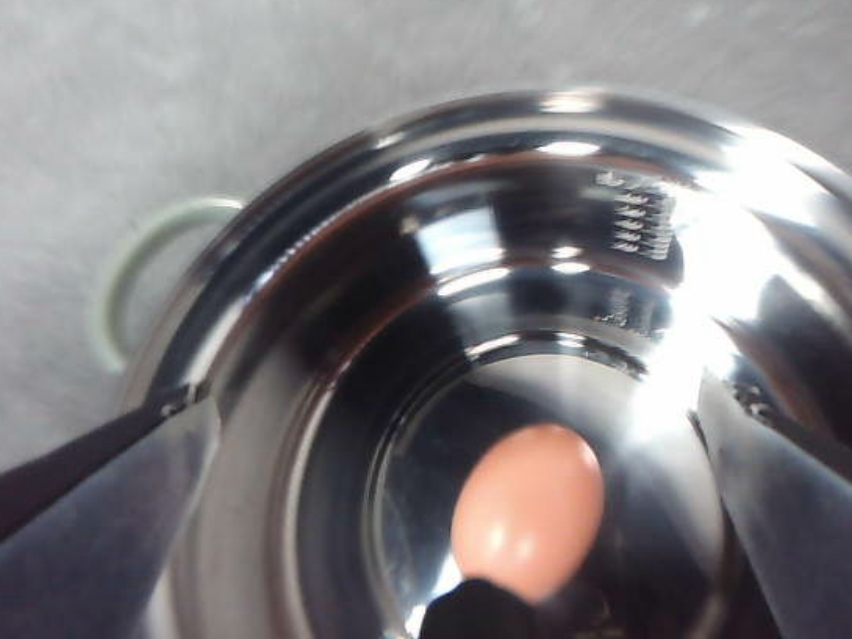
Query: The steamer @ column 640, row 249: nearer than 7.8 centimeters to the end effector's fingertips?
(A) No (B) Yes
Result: A
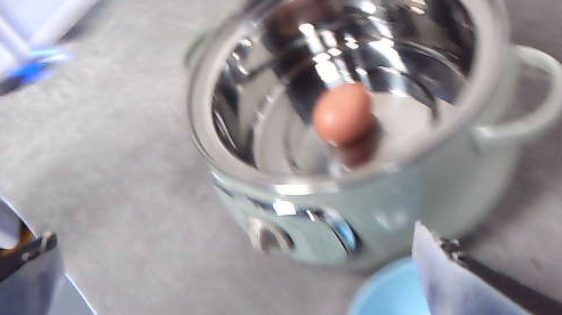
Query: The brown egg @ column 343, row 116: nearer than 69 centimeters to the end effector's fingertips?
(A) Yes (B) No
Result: A
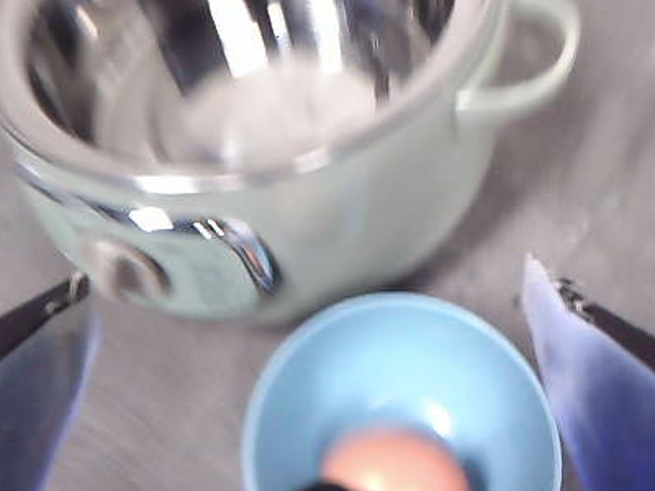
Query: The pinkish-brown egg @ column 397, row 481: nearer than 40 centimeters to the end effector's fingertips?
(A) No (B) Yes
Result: B
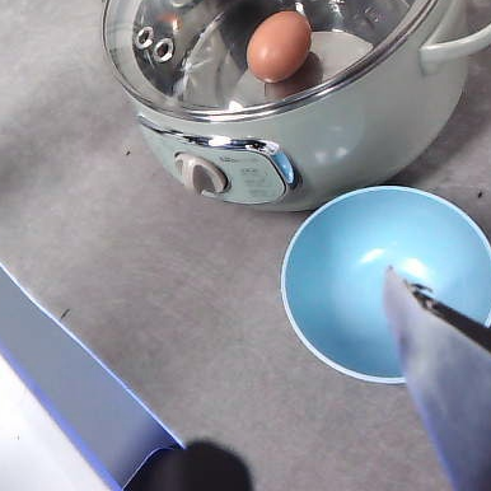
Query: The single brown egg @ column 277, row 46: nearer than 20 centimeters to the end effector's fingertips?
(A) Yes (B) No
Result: B
